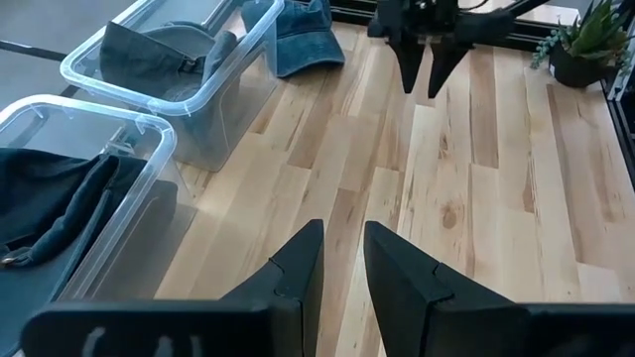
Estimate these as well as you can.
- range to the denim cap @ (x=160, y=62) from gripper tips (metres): 0.44
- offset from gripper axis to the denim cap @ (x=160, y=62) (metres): 0.23 left and 0.06 up
